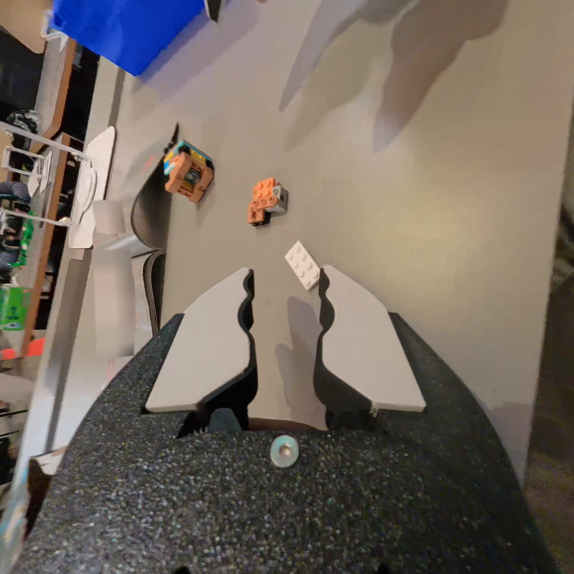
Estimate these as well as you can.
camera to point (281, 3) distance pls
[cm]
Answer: 21.6 centimeters
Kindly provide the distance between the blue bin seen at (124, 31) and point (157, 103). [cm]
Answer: 9.3 centimeters
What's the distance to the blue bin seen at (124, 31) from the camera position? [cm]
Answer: 32.8 centimeters
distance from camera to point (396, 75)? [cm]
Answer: 14.8 centimeters
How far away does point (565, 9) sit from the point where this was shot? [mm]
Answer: 107 millimeters
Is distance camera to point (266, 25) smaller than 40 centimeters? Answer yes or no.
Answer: yes
